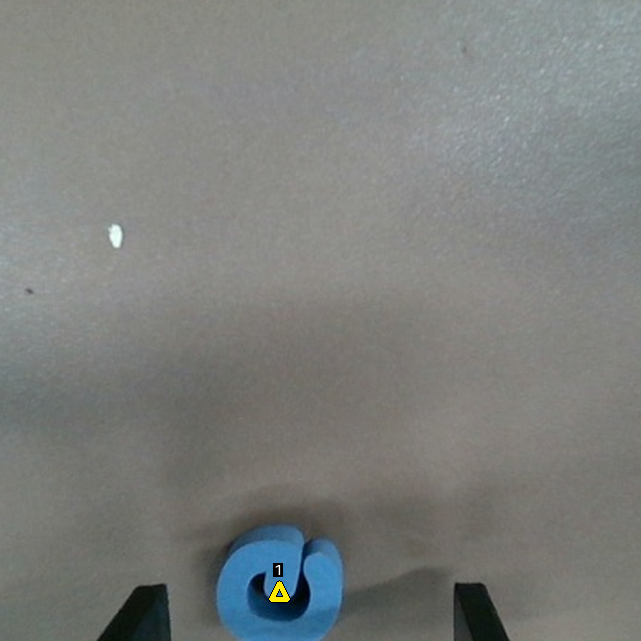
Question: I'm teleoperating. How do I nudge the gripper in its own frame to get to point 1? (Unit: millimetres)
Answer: left by 8 millimetres / up by 6 millimetres / back by 4 millimetres

